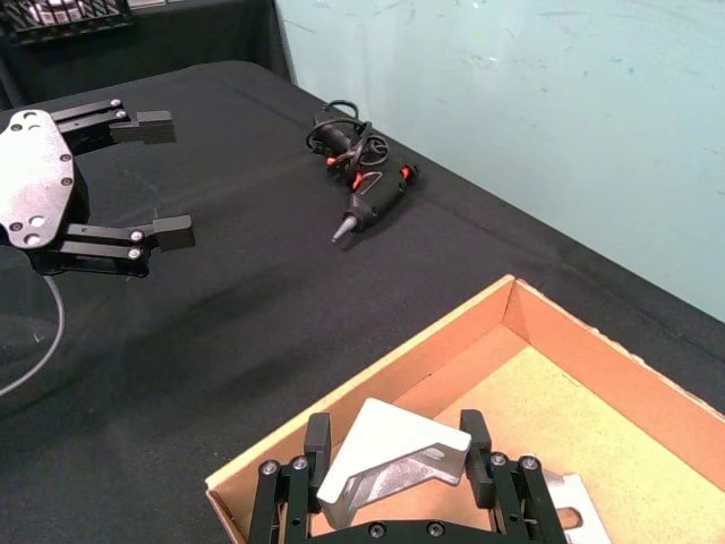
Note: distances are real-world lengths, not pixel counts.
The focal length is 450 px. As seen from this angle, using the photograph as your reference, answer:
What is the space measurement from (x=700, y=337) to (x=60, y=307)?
38.9 centimetres

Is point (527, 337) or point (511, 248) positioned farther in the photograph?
point (511, 248)

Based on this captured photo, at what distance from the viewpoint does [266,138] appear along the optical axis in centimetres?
47.8

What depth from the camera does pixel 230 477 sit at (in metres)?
0.187

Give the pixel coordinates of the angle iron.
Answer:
(391, 462)

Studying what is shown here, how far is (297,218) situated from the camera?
14.90 inches

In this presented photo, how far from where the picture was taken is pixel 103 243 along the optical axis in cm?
21.2

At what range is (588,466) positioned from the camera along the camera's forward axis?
22.7 cm

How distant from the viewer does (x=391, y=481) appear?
0.495 feet

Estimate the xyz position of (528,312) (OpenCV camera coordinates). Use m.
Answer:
(0.102, 0.024, 0.272)

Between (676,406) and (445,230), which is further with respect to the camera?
(445,230)

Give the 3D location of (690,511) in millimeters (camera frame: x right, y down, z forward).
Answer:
(157, 114, 212)

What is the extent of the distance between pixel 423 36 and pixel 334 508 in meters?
0.760

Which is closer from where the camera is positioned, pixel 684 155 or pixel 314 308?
pixel 314 308

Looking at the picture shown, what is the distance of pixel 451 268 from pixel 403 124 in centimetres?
59.4

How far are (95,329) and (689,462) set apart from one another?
0.353 metres

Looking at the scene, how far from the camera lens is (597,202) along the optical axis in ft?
2.007

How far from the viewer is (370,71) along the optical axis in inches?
34.09
